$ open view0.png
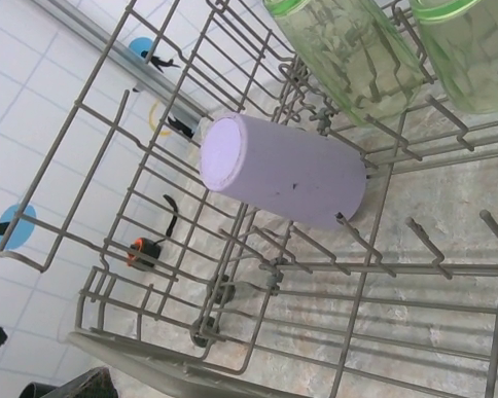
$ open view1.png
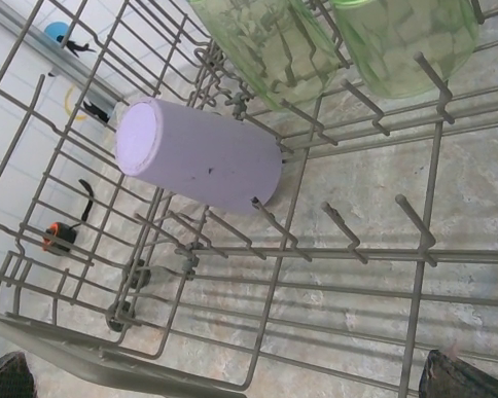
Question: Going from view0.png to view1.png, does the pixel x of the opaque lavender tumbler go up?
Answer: no

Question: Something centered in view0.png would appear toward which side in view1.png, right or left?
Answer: left

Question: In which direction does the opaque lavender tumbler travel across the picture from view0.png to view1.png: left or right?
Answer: left

